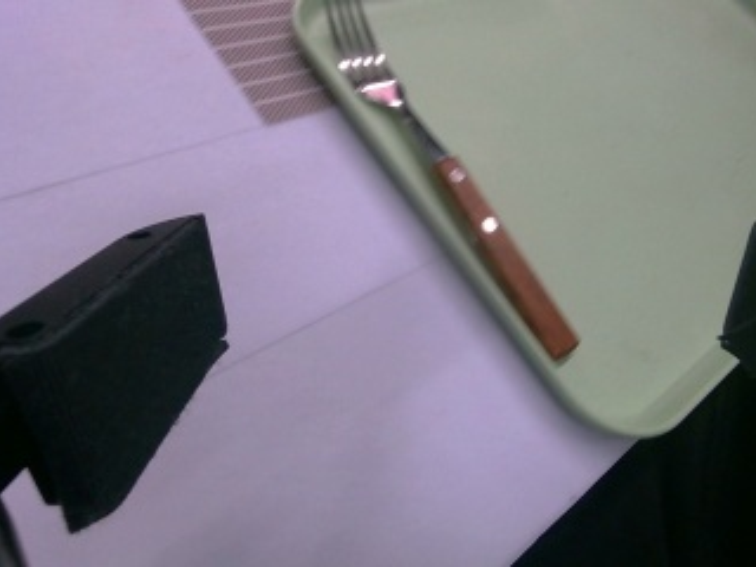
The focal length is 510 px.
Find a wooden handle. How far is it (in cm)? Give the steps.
Pixel: (518, 279)
Opposite edges: (439, 161), (566, 354)
Span in pixels = √((566 - 439)² + (354 - 161)²) = 231 px
Real span ≈ 9.8 cm
Distance = focal length × real span / span in pixels = 510 × 9.8 / 231 = 21.6 cm
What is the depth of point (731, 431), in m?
0.224
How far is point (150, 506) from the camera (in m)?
0.146
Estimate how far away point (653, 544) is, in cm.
18.8
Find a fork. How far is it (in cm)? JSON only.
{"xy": [365, 67], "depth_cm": 25.6}
